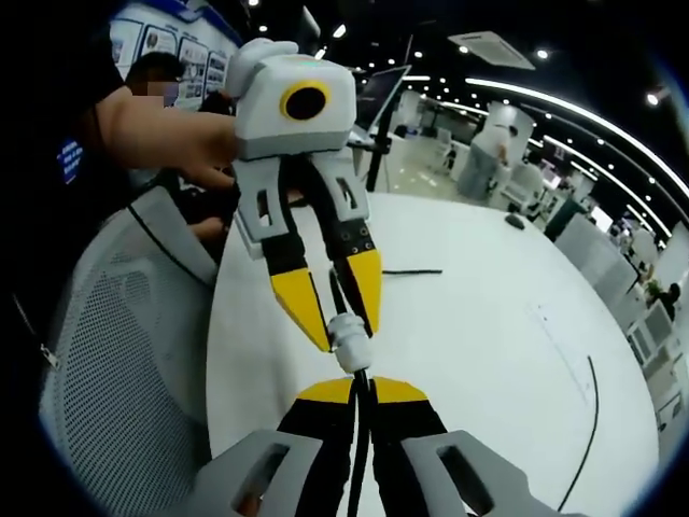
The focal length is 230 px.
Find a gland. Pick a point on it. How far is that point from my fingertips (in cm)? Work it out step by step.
Where the fingertips would meet: at (360, 370), depth: about 12.5 cm
Gland: at (351, 343), depth: about 11.3 cm
Ahead = object depth - fingertip depth = 11.3 - 12.5 = -1.2 cm
Right of the fingertips: about -0.5 cm
Down from the fingertips: about -2.2 cm
Total distance = sqrt(ahead^2 + right^2 + down^2) = sqrt((-1.2)^2 + (-0.5)^2 + (-2.2)^2) = 2.6 cm
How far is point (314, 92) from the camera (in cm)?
9.6
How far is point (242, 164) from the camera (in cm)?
12.7
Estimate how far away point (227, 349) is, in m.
0.225
